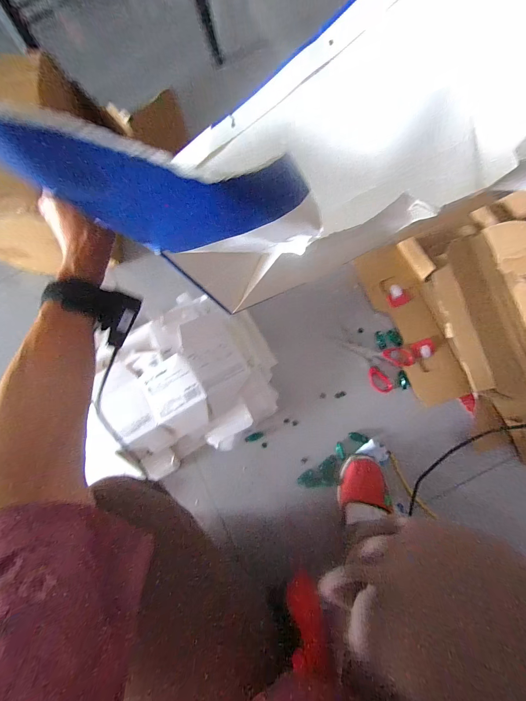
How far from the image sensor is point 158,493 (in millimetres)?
274

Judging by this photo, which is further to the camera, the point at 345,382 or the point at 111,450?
the point at 345,382

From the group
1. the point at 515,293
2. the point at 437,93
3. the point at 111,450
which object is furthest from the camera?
the point at 515,293

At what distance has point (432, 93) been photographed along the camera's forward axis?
29.7 cm

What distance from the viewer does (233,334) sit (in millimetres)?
508

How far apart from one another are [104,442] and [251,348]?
0.957 ft

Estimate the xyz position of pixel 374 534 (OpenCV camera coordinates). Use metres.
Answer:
(0.187, 0.310, 0.447)

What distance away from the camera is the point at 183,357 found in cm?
46.2

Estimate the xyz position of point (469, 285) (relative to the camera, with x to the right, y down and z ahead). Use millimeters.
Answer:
(409, -128, 525)

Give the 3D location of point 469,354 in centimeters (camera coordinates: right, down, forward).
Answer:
(37.4, 0.8, 48.1)

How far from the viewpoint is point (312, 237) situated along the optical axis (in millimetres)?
227

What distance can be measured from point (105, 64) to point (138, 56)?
11.7 centimetres

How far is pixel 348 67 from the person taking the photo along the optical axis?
30.2 centimetres

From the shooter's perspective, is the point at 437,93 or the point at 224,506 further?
the point at 224,506

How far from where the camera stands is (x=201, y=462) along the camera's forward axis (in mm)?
515

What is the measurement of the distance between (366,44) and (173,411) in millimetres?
538

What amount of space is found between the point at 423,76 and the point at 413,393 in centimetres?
45.6

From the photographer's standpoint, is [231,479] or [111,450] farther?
[231,479]

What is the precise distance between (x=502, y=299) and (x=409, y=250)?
191 mm

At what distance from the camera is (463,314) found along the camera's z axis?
1.586ft

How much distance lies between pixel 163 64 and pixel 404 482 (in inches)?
57.68

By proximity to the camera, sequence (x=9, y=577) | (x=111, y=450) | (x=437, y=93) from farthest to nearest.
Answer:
(x=111, y=450) > (x=437, y=93) > (x=9, y=577)

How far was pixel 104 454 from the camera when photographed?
425 millimetres
